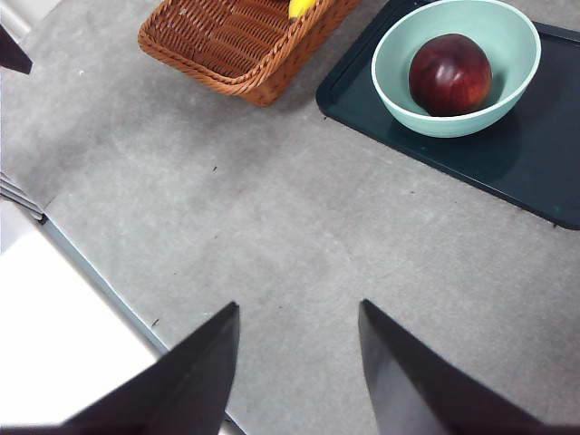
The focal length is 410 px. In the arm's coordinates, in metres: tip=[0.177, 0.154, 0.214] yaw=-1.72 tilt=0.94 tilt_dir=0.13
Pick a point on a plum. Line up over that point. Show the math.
Plum: at (450, 72)
Spot straight below the gripper: (394, 390)
Gap right in the picture ≈ 0.074 m
Gap up in the picture ≈ 0.209 m
Picture right, in the arm's axes = (cos(yaw), sin(yaw)) = (cos(-1.72), sin(-1.72)) = (-0.149, -0.989)
Picture up, in the arm's axes = (-sin(yaw), cos(yaw)) = (0.989, -0.149)
Move = gap right × picture right + gap up × picture up = 0.074 × (-0.149, -0.989) + 0.209 × (0.989, -0.149) = (0.196, -0.104) m
New position = tip + move = (0.177, 0.154) + (0.196, -0.104) = (0.373, 0.050) m
Length of the move = √(0.196² + (-0.104)²) = 0.222 m
Lined up before the move (within 0.02 m)? 0.222 ≥ 0.02, so no
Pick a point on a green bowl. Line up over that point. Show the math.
Green bowl: at (391, 88)
Spot straight below the gripper: (394, 390)
Gap right in the picture ≈ 0.029 m
Gap up in the picture ≈ 0.231 m
Picture right, in the arm's axes = (cos(yaw), sin(yaw)) = (cos(-1.72), sin(-1.72)) = (-0.149, -0.989)
Picture up, in the arm's axes = (-sin(yaw), cos(yaw)) = (0.989, -0.149)
Move = gap right × picture right + gap up × picture up = 0.029 × (-0.149, -0.989) + 0.231 × (0.989, -0.149) = (0.224, -0.063) m
New position = tip + move = (0.177, 0.154) + (0.224, -0.063) = (0.401, 0.091) m
Length of the move = √(0.224² + (-0.063)²) = 0.233 m
Lined up before the move (within 0.02 m)? 0.233 ≥ 0.02, so no
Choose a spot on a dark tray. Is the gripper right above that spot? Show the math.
Dark tray: at (534, 154)
Spot straight below the gripper: (394, 390)
Gap right in the picture ≈ 0.124 m
Gap up in the picture ≈ 0.163 m
Picture right, in the arm's axes = (cos(yaw), sin(yaw)) = (cos(-1.72), sin(-1.72)) = (-0.149, -0.989)
Picture up, in the arm's axes = (-sin(yaw), cos(yaw)) = (0.989, -0.149)
Move = gap right × picture right + gap up × picture up = 0.124 × (-0.149, -0.989) + 0.163 × (0.989, -0.149) = (0.143, -0.147) m
New position = tip + move = (0.177, 0.154) + (0.143, -0.147) = (0.320, 0.007) m
Length of the move = √(0.143² + (-0.147)²) = 0.205 m
Lined up (within 0.02 m)? 0.205 ≥ 0.02, so no
